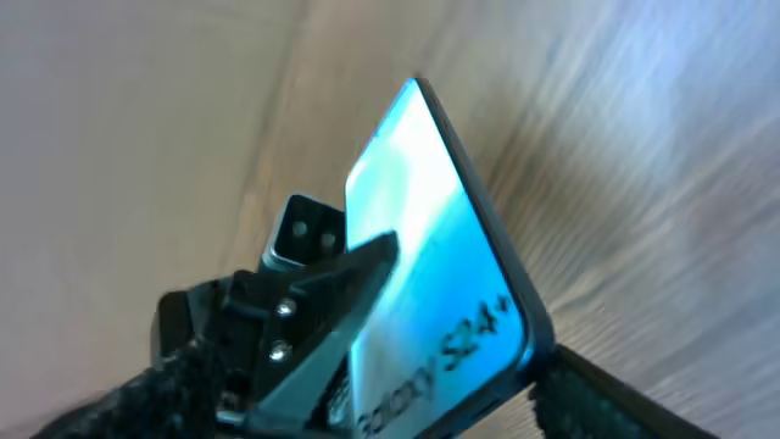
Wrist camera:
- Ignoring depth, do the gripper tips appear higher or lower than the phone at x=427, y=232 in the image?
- In the image, the gripper tips appear lower than the phone at x=427, y=232.
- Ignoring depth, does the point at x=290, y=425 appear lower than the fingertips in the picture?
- Yes.
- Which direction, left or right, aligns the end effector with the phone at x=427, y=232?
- Hmm, right.
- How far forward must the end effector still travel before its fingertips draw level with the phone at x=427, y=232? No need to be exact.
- 2 inches along the approach axis.
